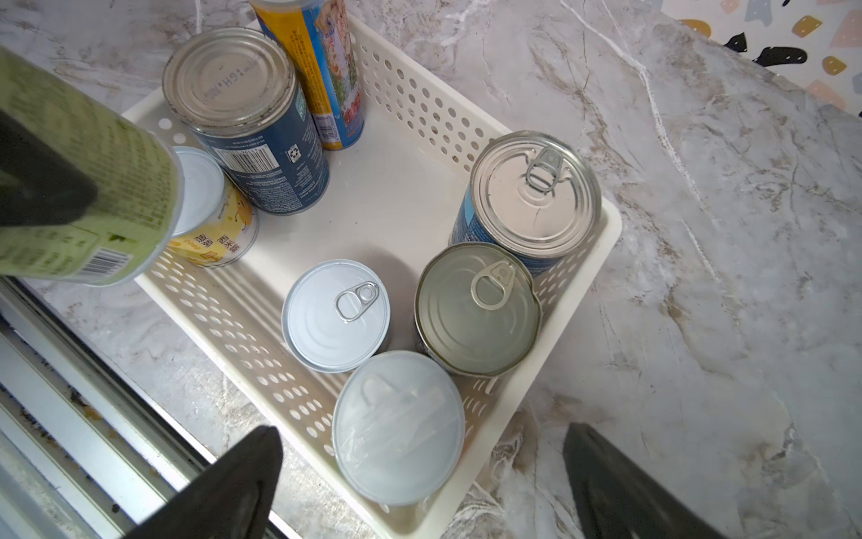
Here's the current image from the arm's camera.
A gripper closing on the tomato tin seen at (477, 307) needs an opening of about 7.4 centimetres.
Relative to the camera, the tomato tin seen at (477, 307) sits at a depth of 17.5 centimetres.
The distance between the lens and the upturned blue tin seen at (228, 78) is 20.5 centimetres.
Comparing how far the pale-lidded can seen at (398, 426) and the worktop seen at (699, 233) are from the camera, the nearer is the pale-lidded can.
